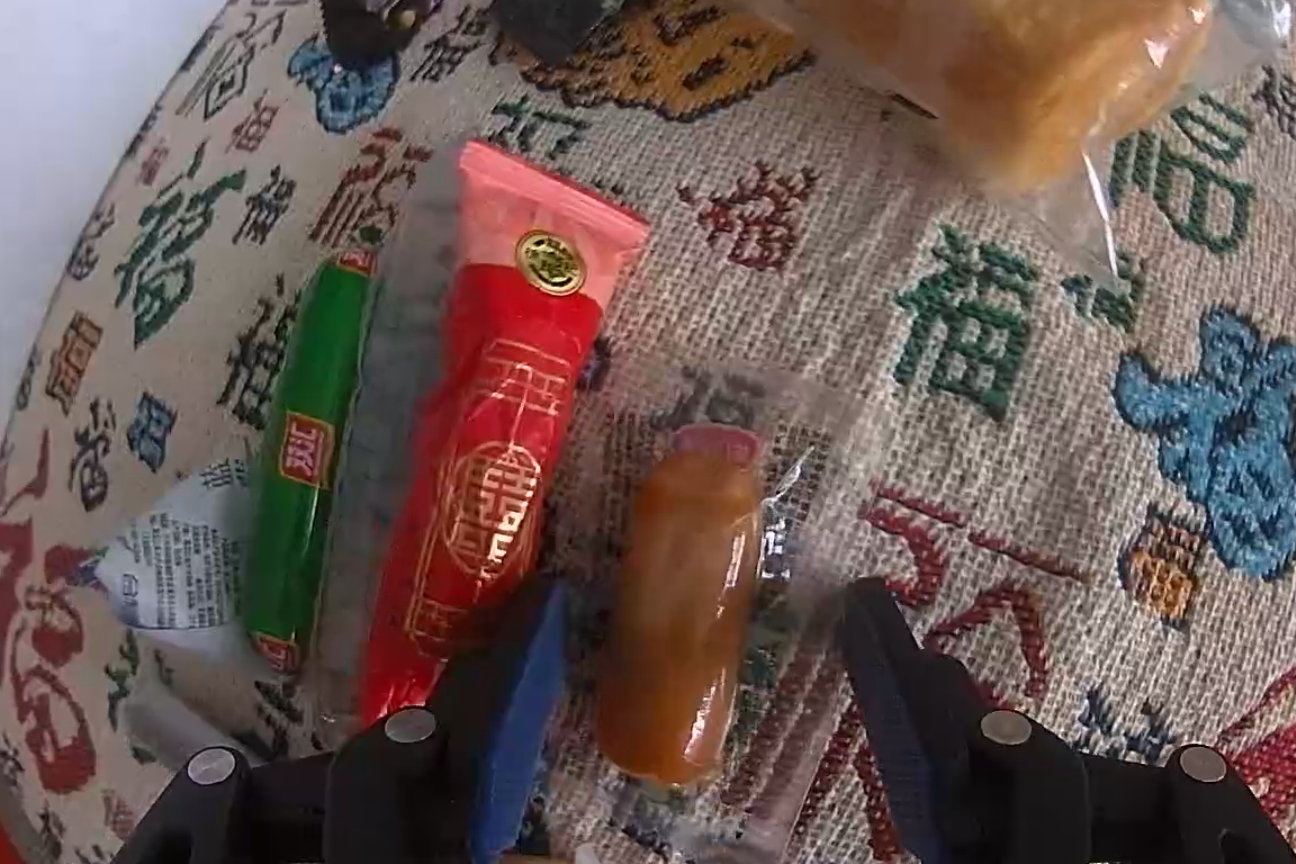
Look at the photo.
Looking through the camera, which side of the brown sausage does the silver pouch not sit on, right or left?
[A] right
[B] left
-> A
Which direction, left or right from the camera's perspective, does the silver pouch travel if someone pushes it directly toward the brown sausage?
[A] left
[B] right
-> B
